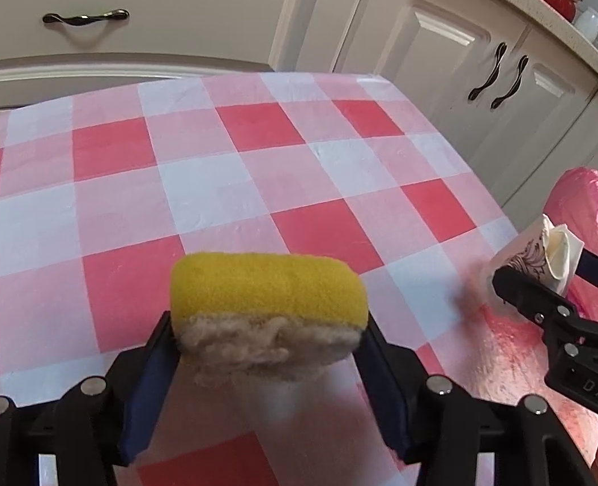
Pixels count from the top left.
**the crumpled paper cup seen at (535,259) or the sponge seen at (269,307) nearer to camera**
The sponge, it seems.

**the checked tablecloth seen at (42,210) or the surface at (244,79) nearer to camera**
The checked tablecloth seen at (42,210), it seems.

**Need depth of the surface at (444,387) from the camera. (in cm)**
It's 7.4cm away.

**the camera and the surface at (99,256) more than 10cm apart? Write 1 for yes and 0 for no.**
1

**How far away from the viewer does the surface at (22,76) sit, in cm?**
Roughly 36.5cm.

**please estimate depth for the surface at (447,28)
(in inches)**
Roughly 16.8in from the viewpoint.

